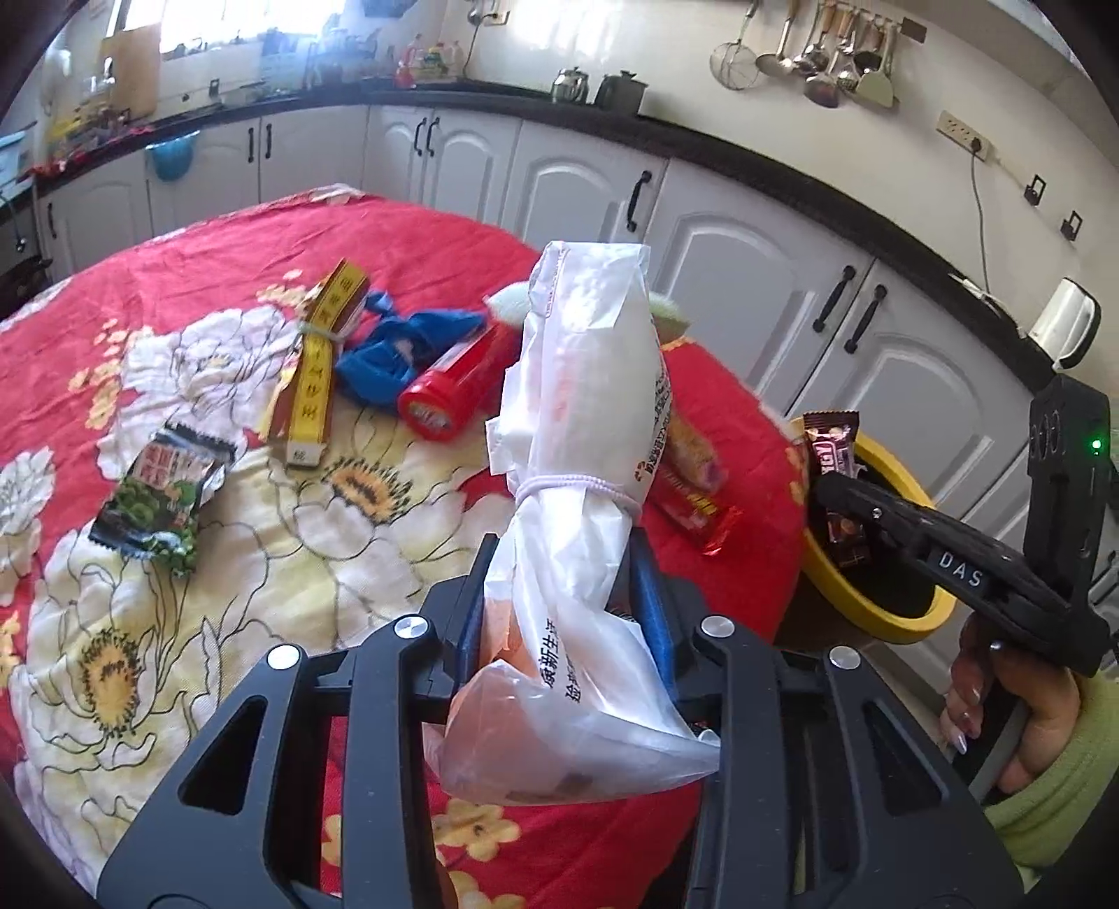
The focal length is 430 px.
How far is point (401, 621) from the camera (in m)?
0.078
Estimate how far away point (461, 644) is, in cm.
7.5
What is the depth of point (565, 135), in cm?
72.9
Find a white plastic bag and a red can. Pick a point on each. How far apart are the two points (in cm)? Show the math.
White plastic bag: pixel (568, 714), depth ~ 6.2 cm
Red can: pixel (440, 402), depth ~ 19.5 cm
Gap in the image plane ~ 8.6 cm
Depth gap = 19.5 - 6.2 = 13.3 cm
Straight-line distance = sqrt(gap in the image plane**2 + depth gap**2) = sqrt(8.6**2 + 13.3**2) = 15.8 cm
